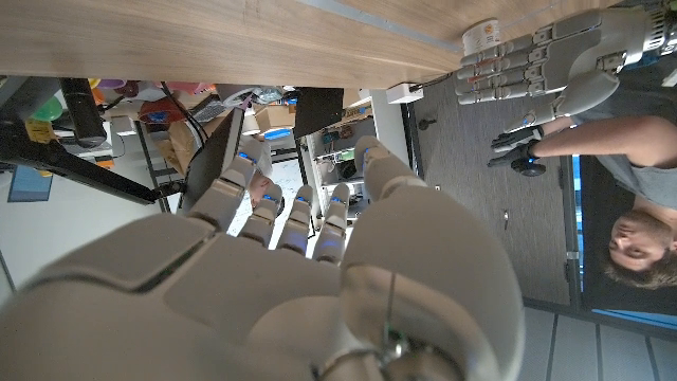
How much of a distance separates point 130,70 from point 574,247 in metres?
2.427

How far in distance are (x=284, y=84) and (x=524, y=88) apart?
458 mm

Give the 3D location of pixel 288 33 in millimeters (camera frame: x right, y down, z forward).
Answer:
(-69, -226, 352)

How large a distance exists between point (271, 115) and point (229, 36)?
2.845 ft

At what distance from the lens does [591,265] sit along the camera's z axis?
1613 mm

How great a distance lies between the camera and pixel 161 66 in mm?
357

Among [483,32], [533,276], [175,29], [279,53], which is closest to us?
[175,29]

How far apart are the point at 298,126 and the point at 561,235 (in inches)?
77.58

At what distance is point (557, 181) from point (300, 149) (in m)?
2.070

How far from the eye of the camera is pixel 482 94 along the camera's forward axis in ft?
1.266

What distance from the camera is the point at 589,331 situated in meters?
1.793

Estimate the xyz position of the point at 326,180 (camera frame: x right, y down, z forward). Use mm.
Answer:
(-84, -161, 2587)

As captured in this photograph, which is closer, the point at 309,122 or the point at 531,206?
the point at 309,122

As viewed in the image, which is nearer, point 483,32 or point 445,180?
point 483,32

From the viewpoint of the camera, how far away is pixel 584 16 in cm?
30.7

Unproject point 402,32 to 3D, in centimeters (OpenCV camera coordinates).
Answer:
(12.8, -28.2, 43.7)

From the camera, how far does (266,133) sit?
1.245 metres

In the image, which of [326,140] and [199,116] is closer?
[199,116]

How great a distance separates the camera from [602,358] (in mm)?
1714

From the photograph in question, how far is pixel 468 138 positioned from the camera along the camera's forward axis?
6.254ft

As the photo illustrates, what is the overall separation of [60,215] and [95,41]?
1850mm

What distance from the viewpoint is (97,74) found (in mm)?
339

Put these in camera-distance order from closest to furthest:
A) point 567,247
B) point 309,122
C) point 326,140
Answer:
point 309,122 < point 567,247 < point 326,140
